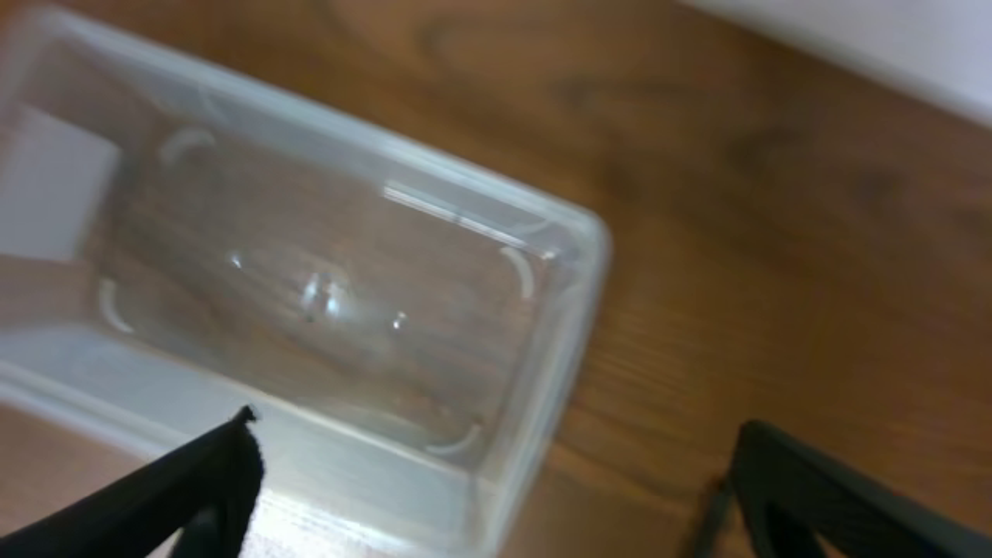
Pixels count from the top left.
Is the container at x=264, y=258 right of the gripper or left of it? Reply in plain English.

With the gripper as reference, the container at x=264, y=258 sits to the left.

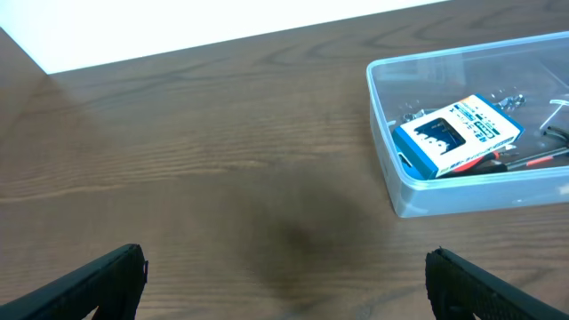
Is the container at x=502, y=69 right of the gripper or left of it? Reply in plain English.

With the gripper as reference, the container at x=502, y=69 sits to the right.

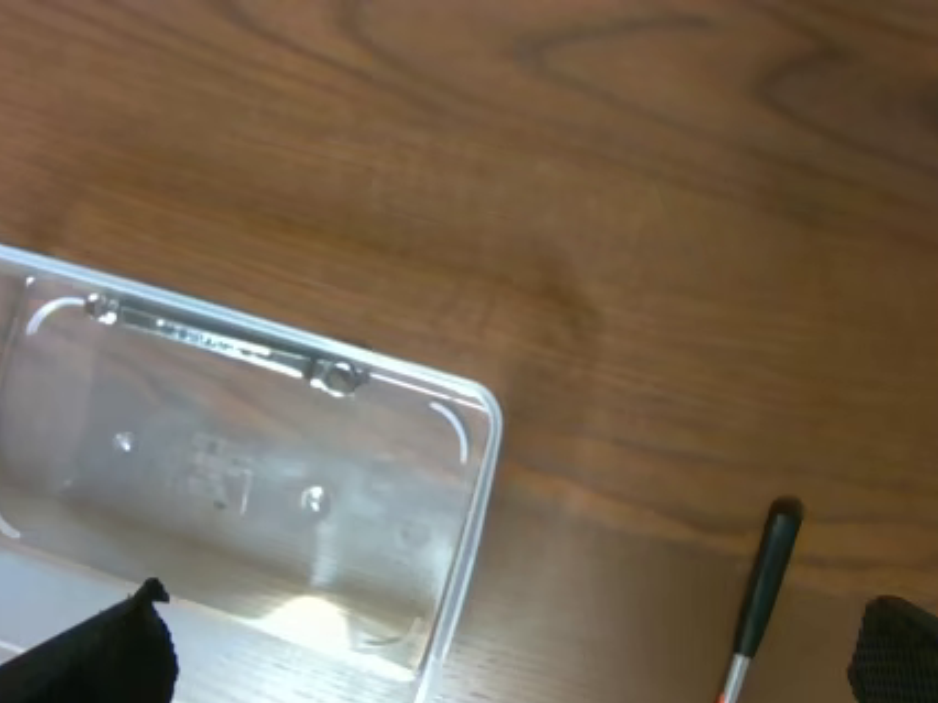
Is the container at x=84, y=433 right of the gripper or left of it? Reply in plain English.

With the gripper as reference, the container at x=84, y=433 sits to the left.

